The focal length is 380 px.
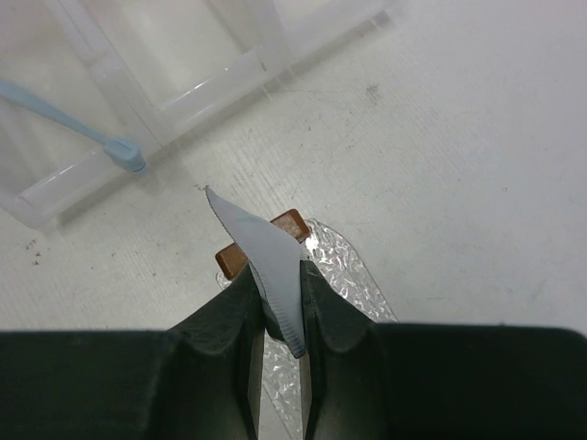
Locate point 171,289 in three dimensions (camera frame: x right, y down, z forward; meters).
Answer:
(-0.100, 0.057, 0.308)

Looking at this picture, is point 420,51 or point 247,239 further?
point 420,51

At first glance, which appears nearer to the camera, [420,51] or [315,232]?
[315,232]

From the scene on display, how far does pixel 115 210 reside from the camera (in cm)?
32.1

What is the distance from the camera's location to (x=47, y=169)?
1.070ft

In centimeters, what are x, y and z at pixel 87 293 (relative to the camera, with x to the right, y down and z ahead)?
(-17.0, 6.0, 30.8)

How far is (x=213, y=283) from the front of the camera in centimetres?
30.9

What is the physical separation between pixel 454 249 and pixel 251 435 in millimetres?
271

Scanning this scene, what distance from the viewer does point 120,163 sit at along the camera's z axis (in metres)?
0.278

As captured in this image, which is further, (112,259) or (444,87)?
(444,87)

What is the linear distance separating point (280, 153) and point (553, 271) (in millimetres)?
246

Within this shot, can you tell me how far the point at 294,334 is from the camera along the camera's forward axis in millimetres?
112

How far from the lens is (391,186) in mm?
325

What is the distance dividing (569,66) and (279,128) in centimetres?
27.1

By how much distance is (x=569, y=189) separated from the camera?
0.324 m

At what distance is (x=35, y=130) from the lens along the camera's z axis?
33.2 centimetres

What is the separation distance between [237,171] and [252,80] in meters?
0.076

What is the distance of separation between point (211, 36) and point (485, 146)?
267 mm

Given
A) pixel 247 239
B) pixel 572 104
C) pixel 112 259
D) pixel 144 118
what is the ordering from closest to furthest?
pixel 247 239, pixel 144 118, pixel 112 259, pixel 572 104

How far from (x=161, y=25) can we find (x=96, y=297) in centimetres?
25.4

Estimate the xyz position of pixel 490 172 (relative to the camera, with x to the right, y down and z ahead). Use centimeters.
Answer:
(16.9, -4.1, 32.7)

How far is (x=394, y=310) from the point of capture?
11.99 inches

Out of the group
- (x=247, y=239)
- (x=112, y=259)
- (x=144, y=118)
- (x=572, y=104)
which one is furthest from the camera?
(x=572, y=104)
